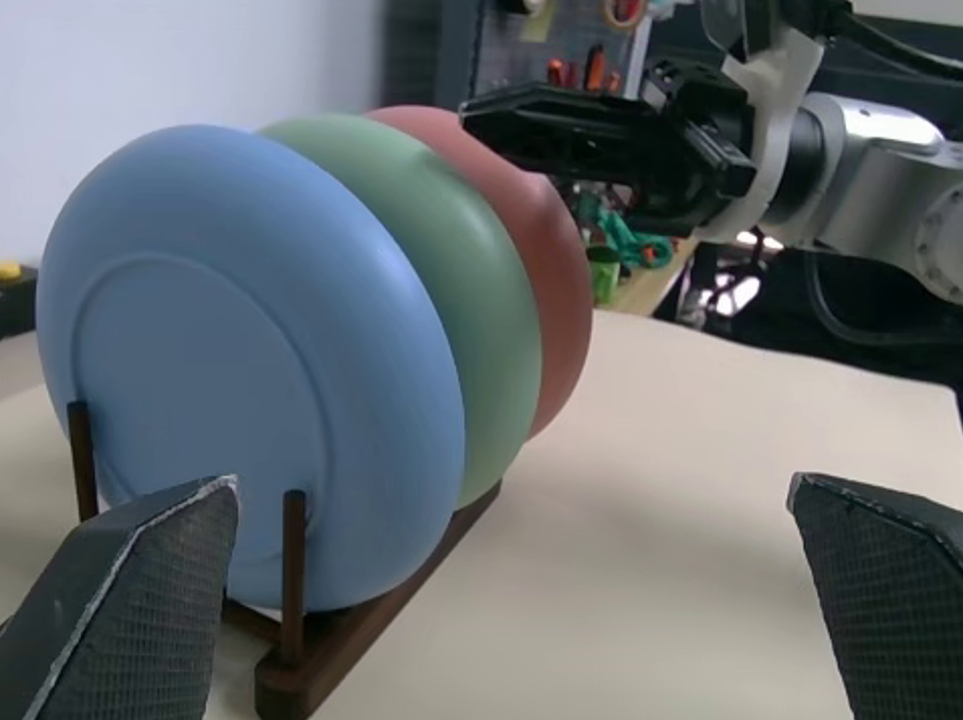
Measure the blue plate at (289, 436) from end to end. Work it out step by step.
Actual span ~ 16.1 cm
Edge pixels: (127, 148), (377, 593)
Span in pixels = sqrt((377 - 127)**2 + (593 - 148)**2) = 510 px
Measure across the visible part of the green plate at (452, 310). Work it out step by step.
Actual span ~ 13.0 cm
Edge pixels: (348, 116), (522, 440)
Span in pixels = sqrt((522 - 348)**2 + (440 - 116)**2) = 368 px
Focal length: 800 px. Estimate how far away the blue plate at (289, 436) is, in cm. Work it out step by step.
Depth = focal length * actual span / span in pixels = 800 * 16.1 / 510 = 25.3 cm
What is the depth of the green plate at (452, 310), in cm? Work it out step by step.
Depth = focal length * actual span / span in pixels = 800 * 13.0 / 368 = 28.3 cm
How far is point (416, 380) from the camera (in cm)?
23.6
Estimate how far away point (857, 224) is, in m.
0.310
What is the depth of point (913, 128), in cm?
30.5
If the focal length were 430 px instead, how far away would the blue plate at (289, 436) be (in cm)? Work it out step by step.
Depth = focal length * actual span / span in pixels = 430 * 16.1 / 510 = 13.6 cm
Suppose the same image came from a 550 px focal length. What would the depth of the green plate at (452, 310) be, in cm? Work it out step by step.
Depth = focal length * actual span / span in pixels = 550 * 13.0 / 368 = 19.4 cm
